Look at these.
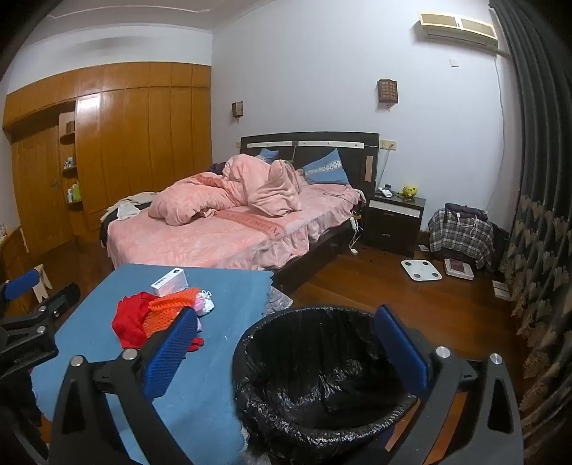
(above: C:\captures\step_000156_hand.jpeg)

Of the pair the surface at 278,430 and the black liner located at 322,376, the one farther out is the black liner located at 322,376.
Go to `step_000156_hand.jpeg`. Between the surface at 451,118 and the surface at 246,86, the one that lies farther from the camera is the surface at 246,86.
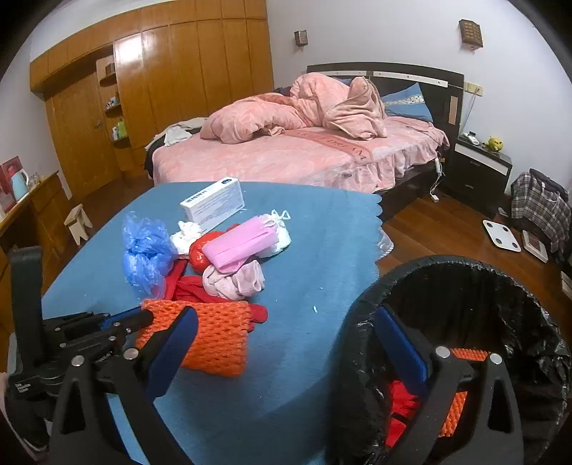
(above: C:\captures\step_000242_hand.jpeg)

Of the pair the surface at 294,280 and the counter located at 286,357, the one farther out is the surface at 294,280.
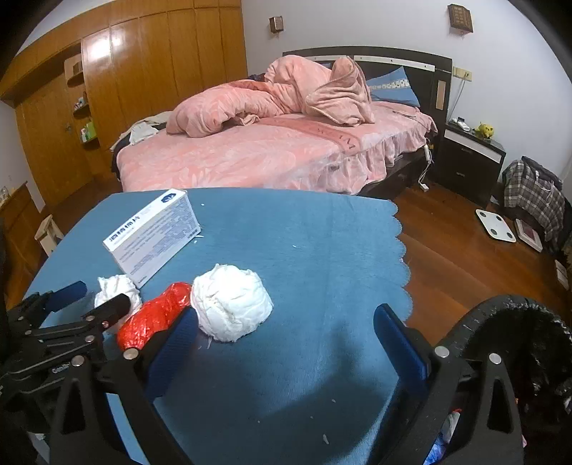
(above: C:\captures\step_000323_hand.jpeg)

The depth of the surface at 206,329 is 14 cm.
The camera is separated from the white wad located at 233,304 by 14 cm.
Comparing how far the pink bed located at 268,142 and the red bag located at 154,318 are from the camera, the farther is the pink bed.
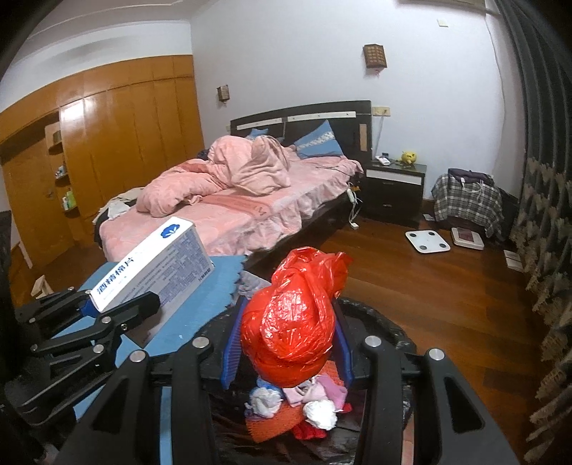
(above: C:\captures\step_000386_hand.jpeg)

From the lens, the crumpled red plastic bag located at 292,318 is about 9 cm away.
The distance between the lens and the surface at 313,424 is 25 cm.
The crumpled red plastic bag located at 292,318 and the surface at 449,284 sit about 131 cm from each other.
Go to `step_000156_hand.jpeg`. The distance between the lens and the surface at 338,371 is 45 cm.
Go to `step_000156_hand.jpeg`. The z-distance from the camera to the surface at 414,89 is 141 cm.
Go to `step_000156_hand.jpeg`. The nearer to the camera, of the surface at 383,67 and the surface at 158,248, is the surface at 158,248.
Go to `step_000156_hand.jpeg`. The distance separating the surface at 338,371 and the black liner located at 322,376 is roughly 4 cm.
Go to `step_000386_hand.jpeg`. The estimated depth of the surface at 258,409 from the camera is 30 cm.
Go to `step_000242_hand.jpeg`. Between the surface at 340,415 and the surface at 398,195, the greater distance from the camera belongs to the surface at 398,195.
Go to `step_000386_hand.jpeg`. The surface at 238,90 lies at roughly 240 cm from the camera.
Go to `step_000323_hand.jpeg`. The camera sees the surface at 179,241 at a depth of 22 cm.
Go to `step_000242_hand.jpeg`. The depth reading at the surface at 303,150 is 78 cm.
